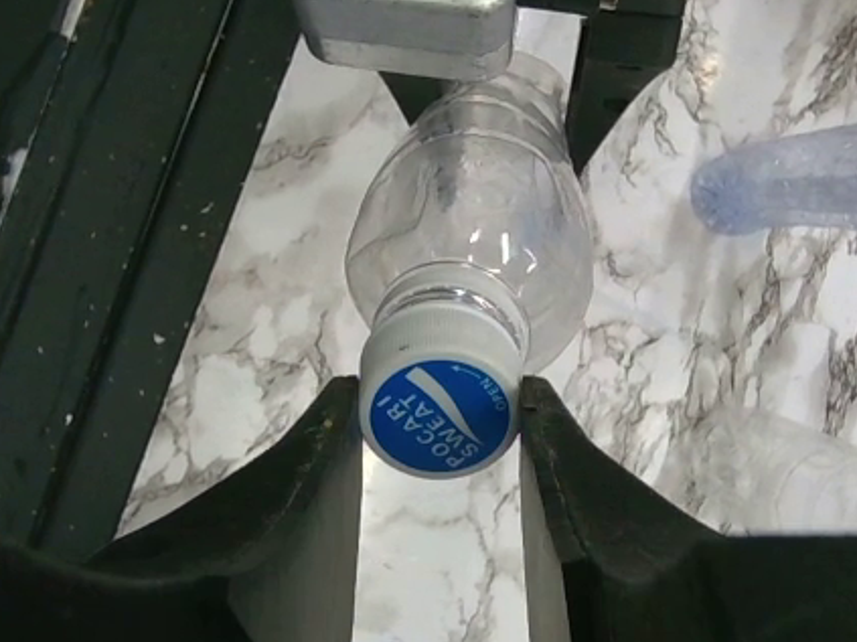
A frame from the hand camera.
**Question:** What's the cap at (442,363)'s width, in inches? Answer in JSON.
**Answer:** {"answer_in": 1.0}

